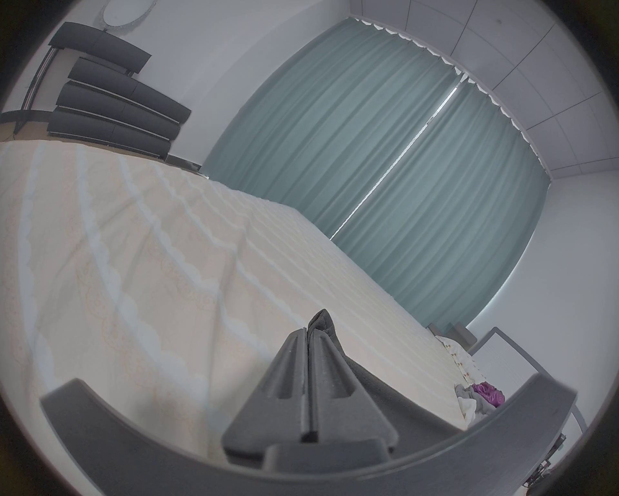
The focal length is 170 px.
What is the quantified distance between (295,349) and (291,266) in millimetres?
277

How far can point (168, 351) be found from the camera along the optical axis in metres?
0.081

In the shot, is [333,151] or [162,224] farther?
[333,151]

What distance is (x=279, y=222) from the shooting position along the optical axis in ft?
1.868

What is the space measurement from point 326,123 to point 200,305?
167.3 centimetres

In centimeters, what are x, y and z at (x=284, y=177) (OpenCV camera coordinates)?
(-22.2, -63.5, 144.1)

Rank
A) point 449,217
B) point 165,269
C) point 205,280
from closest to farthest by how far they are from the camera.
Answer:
point 165,269, point 205,280, point 449,217

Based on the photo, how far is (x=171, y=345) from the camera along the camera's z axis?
0.087 m

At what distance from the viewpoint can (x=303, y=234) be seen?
67.6 centimetres

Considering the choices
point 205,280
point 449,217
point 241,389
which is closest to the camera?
point 241,389

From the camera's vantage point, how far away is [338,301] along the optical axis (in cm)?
36.3

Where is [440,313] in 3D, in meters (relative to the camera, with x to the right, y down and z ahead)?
(1.271, 0.635, 1.299)

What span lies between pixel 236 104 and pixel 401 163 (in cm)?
176.2

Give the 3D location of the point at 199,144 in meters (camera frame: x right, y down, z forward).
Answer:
(-1.194, -1.116, 1.429)

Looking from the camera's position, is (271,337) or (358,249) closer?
(271,337)

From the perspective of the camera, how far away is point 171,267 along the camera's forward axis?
136 mm

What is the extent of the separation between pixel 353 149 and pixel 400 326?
4.414 ft

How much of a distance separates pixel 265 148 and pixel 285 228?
4.297 ft

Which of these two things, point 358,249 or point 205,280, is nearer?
point 205,280

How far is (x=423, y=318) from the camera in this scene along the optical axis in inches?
52.39

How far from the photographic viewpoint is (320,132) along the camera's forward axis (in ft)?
4.331

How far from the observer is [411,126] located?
112.1 centimetres

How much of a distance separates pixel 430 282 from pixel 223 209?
1.623m
